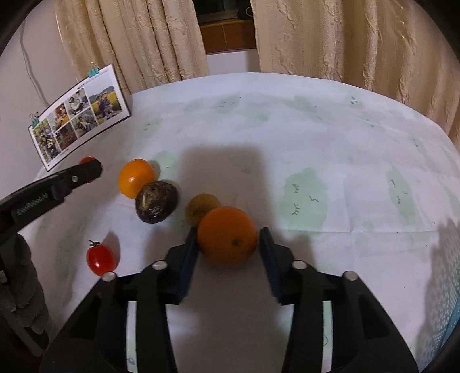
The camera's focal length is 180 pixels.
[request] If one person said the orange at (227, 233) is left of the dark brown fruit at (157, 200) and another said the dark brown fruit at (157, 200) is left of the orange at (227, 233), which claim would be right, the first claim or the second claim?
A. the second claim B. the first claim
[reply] A. the second claim
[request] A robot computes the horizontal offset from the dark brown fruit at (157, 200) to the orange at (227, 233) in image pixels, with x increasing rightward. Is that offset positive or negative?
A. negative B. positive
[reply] B. positive
